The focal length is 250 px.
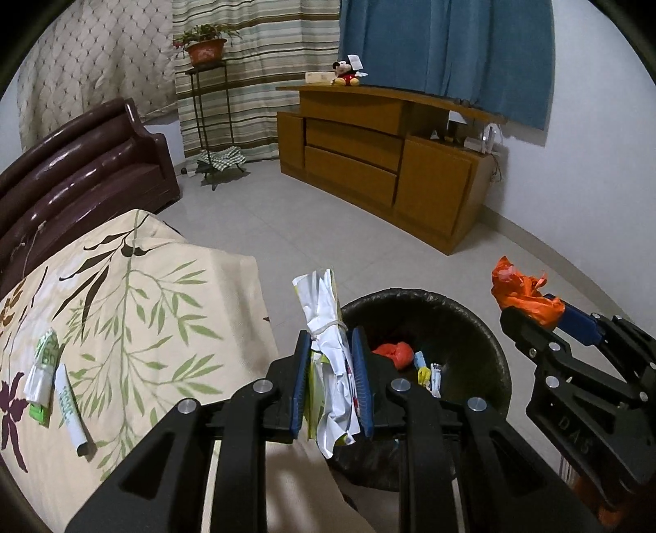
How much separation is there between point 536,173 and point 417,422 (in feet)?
5.085

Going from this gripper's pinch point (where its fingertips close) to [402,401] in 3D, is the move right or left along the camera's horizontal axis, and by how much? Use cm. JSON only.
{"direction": "right", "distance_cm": 2.3}

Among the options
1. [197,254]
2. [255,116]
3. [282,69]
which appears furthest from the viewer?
[255,116]

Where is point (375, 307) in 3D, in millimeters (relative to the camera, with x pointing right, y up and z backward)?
(58, -42, -327)

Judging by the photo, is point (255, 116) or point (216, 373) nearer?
point (216, 373)

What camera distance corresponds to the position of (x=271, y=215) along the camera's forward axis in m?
1.368

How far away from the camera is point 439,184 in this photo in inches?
37.67

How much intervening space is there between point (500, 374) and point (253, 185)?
5.844 feet

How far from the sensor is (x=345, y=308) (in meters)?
0.318

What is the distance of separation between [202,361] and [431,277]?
1.031 m

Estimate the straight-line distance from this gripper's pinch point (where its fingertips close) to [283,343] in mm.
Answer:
726

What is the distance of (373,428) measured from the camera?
0.210 ft

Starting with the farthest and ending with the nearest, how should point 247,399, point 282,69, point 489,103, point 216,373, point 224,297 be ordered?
point 282,69 > point 489,103 > point 224,297 > point 216,373 > point 247,399

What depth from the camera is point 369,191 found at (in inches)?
50.36

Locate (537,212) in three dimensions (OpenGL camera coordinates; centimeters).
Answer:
(119.2, 36.7, -106.4)

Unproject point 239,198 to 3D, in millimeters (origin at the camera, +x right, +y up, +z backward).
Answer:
(-612, 510, -1531)

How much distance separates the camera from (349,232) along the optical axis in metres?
1.248

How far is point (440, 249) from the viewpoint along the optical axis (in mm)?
1148

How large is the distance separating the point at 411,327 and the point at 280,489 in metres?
0.296

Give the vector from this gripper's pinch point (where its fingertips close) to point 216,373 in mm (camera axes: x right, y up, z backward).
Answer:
(-70, -25, -4)

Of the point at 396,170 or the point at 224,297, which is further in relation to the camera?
the point at 396,170

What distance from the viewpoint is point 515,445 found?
4.4cm

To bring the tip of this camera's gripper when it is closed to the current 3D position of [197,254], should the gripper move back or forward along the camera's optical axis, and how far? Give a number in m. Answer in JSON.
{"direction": "forward", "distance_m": 0.085}

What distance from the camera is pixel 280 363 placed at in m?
0.093

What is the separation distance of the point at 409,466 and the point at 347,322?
27.2cm

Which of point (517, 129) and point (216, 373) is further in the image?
point (517, 129)

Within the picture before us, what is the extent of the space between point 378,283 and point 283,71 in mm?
1758
